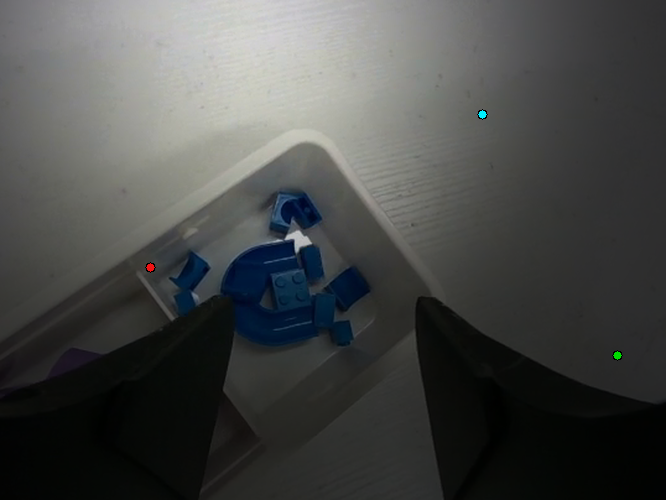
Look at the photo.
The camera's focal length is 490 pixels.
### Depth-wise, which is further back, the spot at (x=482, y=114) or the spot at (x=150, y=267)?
spot at (x=482, y=114)

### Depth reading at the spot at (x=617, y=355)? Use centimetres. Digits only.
26.7

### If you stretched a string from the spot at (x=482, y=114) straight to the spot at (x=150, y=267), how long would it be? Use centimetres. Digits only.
19.8

